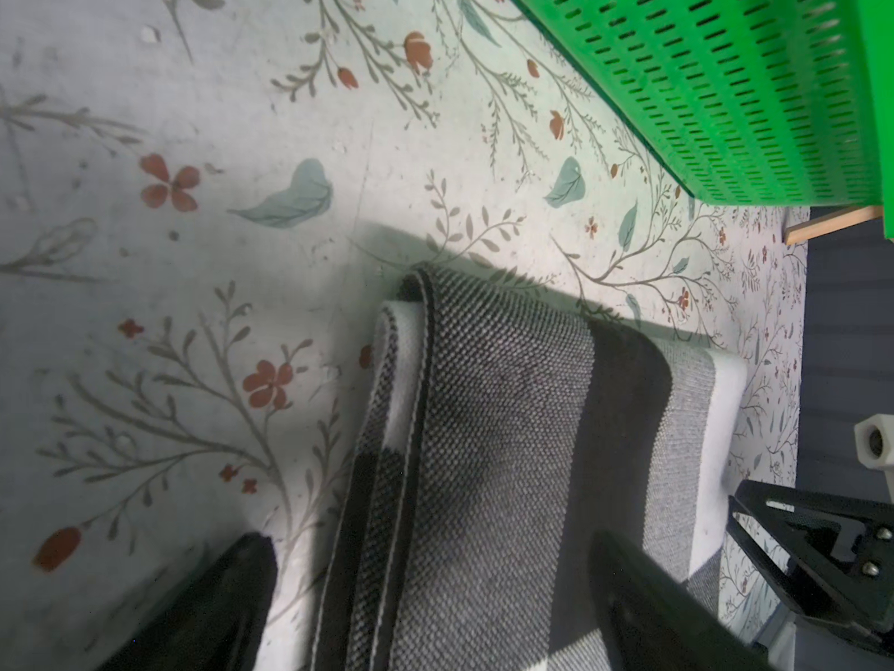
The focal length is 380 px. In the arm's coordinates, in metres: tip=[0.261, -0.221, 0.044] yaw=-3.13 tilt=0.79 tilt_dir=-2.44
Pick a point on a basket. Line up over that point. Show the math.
Basket: at (778, 115)
Spot straight below the gripper: (413, 539)
Offset right in the image ≈ 0.156 m
Offset up in the image ≈ 0.136 m
Image right, in the arm's axes = (cos(yaw), sin(yaw)) = (cos(-3.13), sin(-3.13)) = (-1.000, -0.012)
Image up, in the arm's axes = (-sin(yaw), cos(yaw)) = (0.012, -1.000)
Move = offset right × image right + offset up × image up = 0.156 × (-1.000, -0.012) + 0.136 × (0.012, -1.000) = (-0.154, -0.138) m
Target = tip + move = (0.261, -0.221) + (-0.154, -0.138) = (0.107, -0.359) m
Distance to move = √((-0.154)² + (-0.138)²) = 0.207 m
Lined up before moving (within 0.02 m)? 0.207 ≥ 0.02, so no
